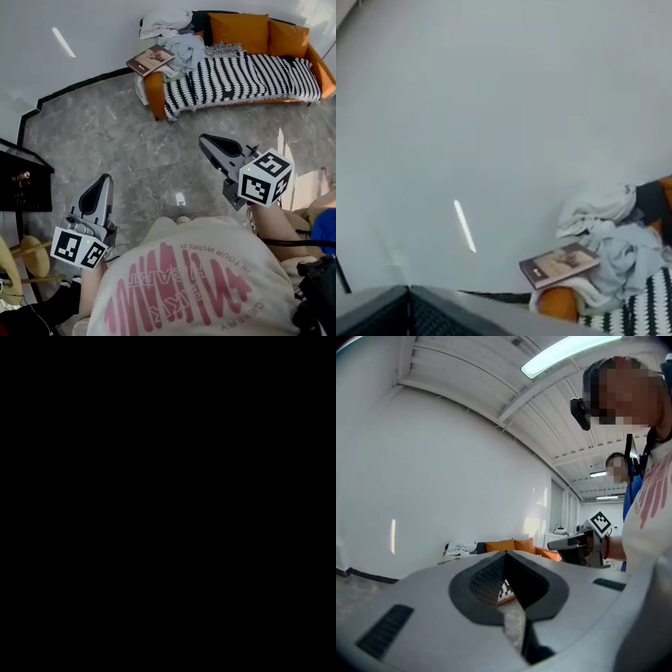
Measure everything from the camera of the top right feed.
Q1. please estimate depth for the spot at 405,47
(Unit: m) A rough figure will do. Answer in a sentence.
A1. In this image, the depth of the spot at 405,47 is roughly 1.33m.

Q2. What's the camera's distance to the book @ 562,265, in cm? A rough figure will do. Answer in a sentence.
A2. The distance between the lens and the book @ 562,265 is 72cm.

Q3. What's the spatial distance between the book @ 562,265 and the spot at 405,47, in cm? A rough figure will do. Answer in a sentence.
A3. Between the book @ 562,265 and the spot at 405,47, the distance is 158cm.

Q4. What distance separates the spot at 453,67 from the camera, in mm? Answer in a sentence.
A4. The depth of the spot at 453,67 is 1257mm.

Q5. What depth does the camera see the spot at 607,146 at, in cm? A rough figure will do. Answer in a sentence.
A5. The spot at 607,146 is at a depth of 109cm.

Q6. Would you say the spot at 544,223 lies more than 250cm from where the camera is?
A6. nope

